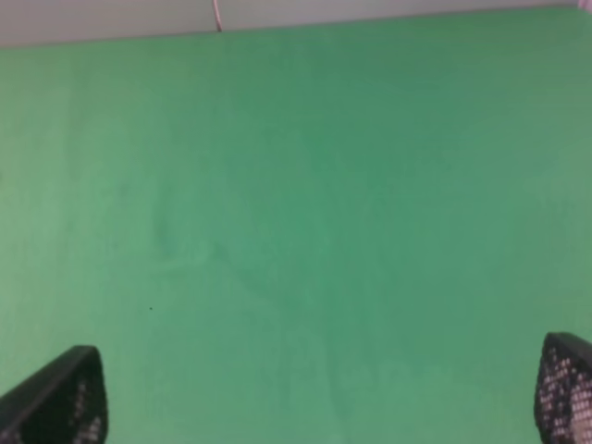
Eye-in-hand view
Q1. By how much does the camera's distance to the point at (x=222, y=128) exceed its distance to the point at (x=560, y=191)?
(1) 3.0 inches (2) 6.1 inches
A1. 1

Q2. Which has the larger distance to the camera, the point at (x=51, y=21) or the point at (x=450, y=421)?
(1) the point at (x=51, y=21) (2) the point at (x=450, y=421)
A2. 1

Q3. depth of the point at (x=131, y=18)
(1) 25.1 inches (2) 40.1 inches
A3. 1

Q4. How far off is the point at (x=464, y=49) from whoever took this picture?
(1) 24.1 inches (2) 12.1 inches
A4. 1

Q5. Can you tell how far the point at (x=211, y=31) is from the camera?
(1) 25.9 inches (2) 13.0 inches
A5. 1

